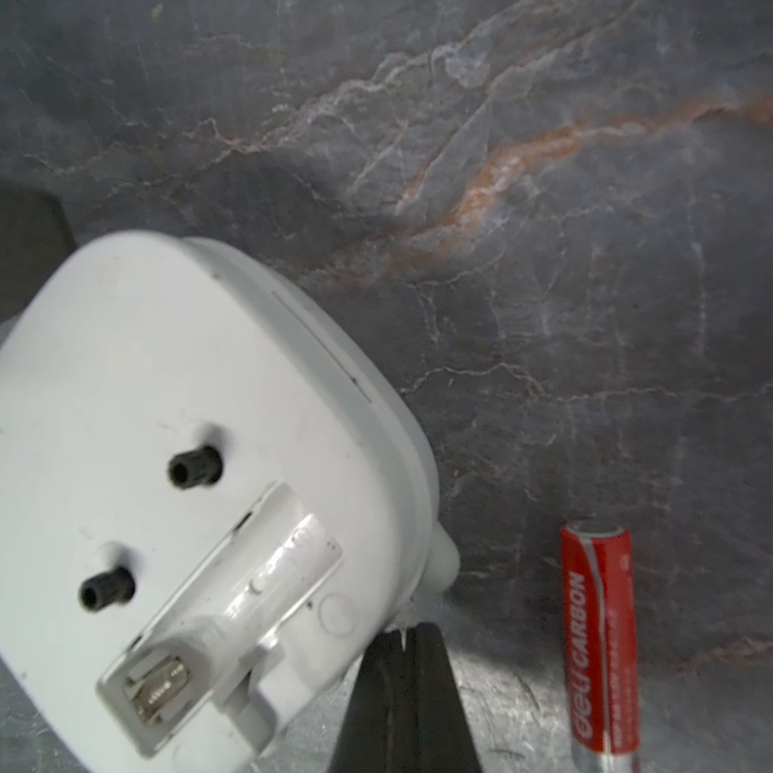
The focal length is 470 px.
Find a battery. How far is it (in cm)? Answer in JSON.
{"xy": [597, 546], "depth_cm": 9.3}
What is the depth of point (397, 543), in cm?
7.9
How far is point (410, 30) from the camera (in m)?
0.110
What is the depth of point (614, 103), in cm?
10.1
